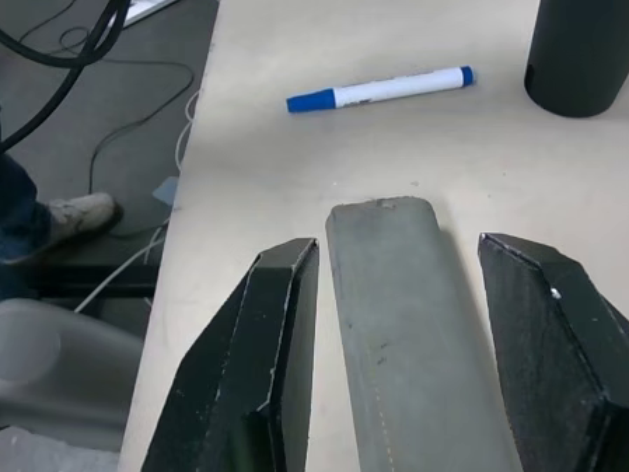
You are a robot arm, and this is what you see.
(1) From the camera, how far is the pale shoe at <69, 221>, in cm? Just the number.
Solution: 104.9
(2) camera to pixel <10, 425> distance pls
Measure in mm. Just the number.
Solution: 402
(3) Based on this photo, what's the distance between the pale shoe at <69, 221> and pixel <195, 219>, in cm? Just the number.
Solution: 83.5
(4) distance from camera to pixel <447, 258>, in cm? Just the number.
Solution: 26.7
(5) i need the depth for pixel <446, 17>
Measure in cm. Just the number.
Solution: 39.5
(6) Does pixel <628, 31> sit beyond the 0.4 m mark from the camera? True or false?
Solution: false
